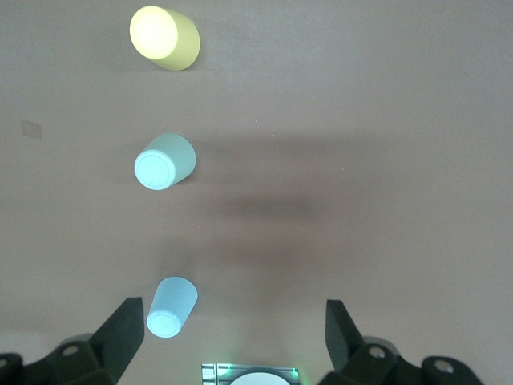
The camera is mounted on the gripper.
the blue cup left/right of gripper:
left
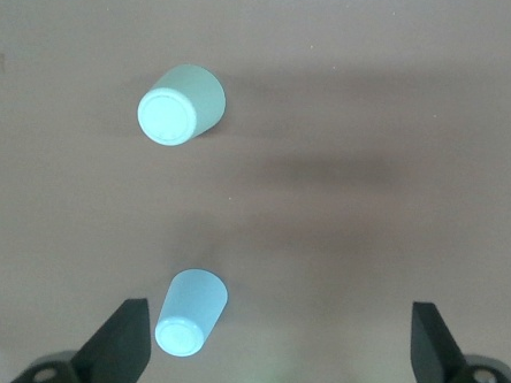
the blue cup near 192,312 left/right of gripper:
left
